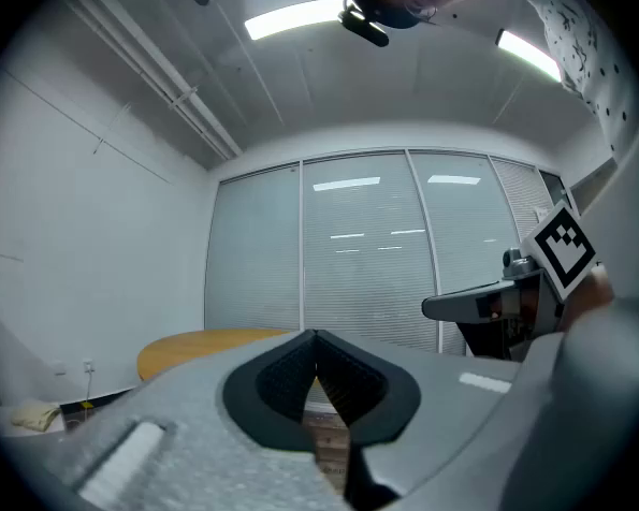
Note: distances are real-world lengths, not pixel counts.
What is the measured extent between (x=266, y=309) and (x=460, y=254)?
1786 mm

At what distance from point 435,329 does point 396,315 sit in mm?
362

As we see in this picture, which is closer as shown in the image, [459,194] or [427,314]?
[427,314]

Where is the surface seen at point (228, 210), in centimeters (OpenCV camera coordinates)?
(-106.4, -51.8, 169.8)

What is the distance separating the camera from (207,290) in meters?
1.530

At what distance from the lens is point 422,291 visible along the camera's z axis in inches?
46.52

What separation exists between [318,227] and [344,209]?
0.940ft

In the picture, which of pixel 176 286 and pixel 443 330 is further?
pixel 176 286

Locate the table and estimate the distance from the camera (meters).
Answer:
(198, 348), 0.688 meters

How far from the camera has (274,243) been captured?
1496 millimetres

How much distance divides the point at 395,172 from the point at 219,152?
221.1 cm

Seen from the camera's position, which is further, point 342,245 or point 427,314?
point 342,245

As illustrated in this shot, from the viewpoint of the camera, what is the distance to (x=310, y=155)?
1631 mm

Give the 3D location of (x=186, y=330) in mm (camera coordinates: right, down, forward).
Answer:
(-1360, 777, 1296)

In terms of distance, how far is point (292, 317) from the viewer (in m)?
1.319

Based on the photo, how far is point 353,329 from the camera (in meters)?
1.218

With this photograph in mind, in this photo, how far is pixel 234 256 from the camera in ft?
5.080

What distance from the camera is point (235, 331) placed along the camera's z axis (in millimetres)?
1142
